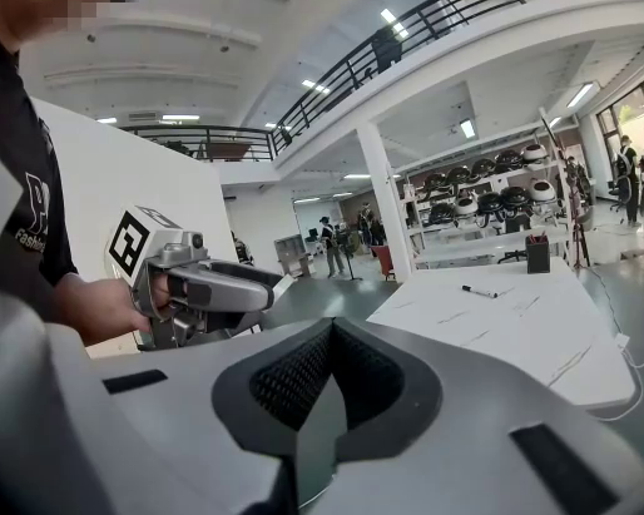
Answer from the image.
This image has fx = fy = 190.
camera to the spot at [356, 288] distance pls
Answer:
Roughly 3.14 m from the viewpoint.
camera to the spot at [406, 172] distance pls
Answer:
Roughly 2.37 m from the viewpoint.
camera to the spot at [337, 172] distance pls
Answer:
Roughly 4.65 m from the viewpoint.
